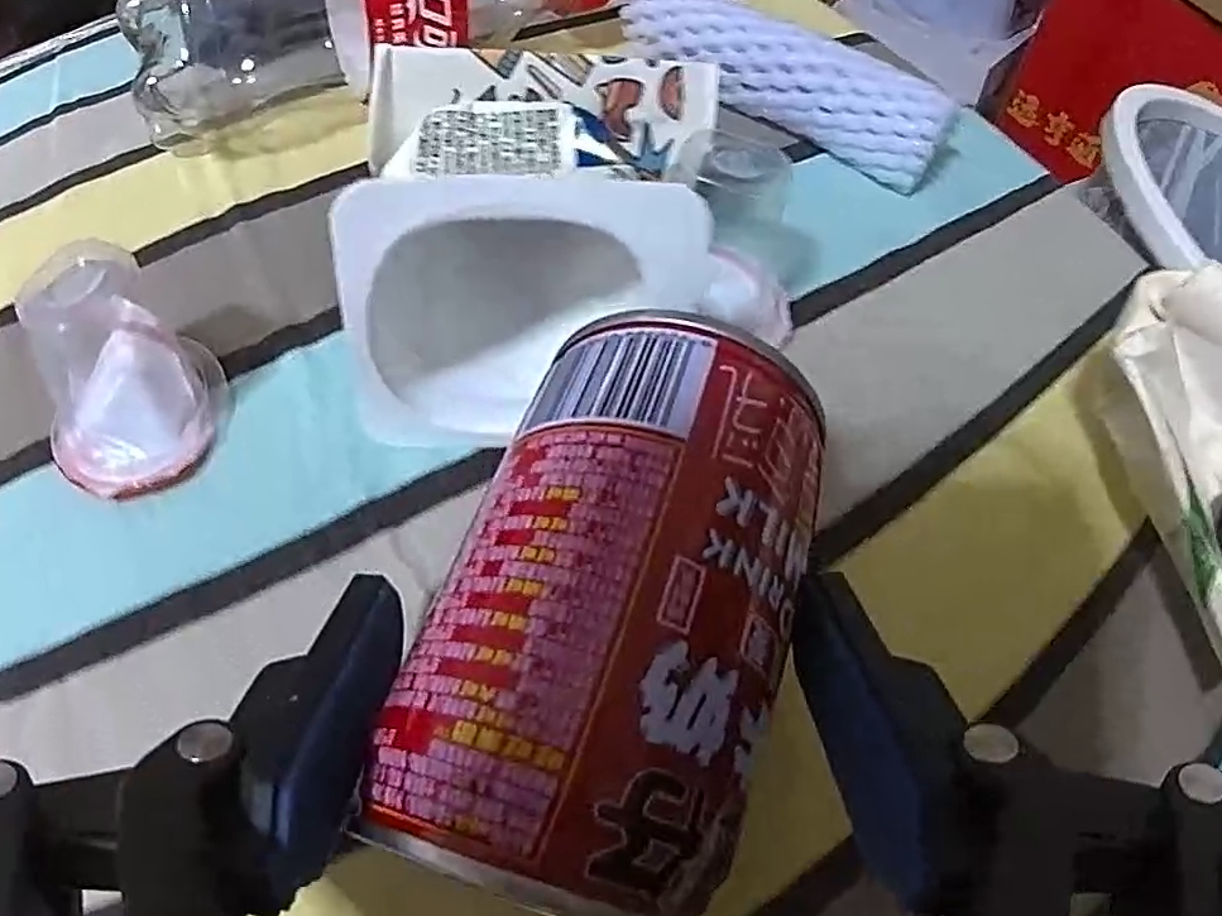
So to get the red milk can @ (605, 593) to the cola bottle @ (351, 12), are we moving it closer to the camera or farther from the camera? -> farther
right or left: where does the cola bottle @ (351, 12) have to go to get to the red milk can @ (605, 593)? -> right
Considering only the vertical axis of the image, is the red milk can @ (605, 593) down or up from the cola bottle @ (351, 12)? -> down
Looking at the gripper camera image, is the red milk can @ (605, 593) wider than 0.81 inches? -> yes
